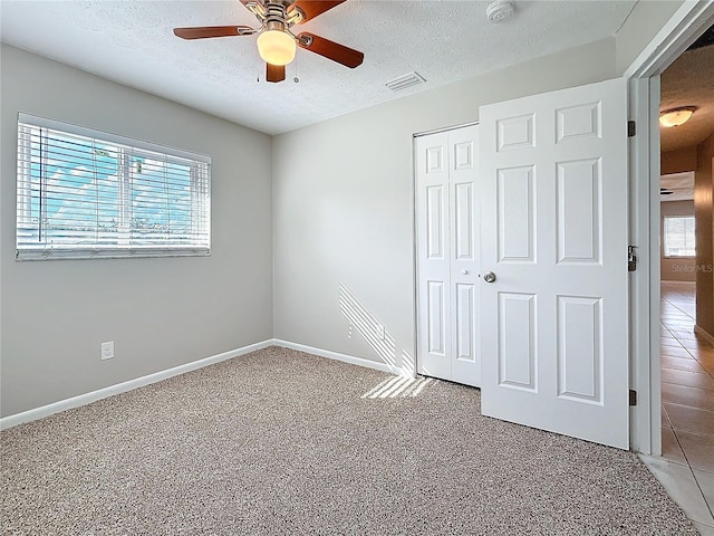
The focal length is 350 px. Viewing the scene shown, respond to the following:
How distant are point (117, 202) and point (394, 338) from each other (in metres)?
2.59

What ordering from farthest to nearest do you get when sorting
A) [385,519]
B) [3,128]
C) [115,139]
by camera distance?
[115,139] → [3,128] → [385,519]

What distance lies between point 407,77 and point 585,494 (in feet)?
9.34

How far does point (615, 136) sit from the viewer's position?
1924 millimetres

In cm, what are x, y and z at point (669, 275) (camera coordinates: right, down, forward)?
(918, 21, 1018)

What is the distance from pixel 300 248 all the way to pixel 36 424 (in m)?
2.53

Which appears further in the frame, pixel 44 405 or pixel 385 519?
pixel 44 405

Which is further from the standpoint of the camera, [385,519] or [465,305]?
[465,305]

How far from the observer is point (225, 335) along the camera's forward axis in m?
3.64

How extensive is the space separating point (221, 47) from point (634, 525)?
131 inches

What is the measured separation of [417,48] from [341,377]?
264cm

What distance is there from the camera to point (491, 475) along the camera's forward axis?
174 cm

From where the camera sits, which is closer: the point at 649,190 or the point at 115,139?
the point at 649,190

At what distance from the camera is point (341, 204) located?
3.56m

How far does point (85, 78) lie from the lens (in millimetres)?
2580

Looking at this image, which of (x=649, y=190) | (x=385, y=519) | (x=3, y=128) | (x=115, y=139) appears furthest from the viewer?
(x=115, y=139)

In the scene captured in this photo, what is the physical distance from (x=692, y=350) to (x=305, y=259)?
4.28 meters

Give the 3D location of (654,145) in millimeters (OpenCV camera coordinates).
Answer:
(1606, -660, 1874)

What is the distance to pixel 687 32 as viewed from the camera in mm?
1498

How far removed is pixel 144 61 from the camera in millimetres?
2451

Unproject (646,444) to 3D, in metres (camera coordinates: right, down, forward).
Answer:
(1.59, 0.97, 1.91)

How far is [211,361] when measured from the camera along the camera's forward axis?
3480 millimetres

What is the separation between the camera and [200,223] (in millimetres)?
3389
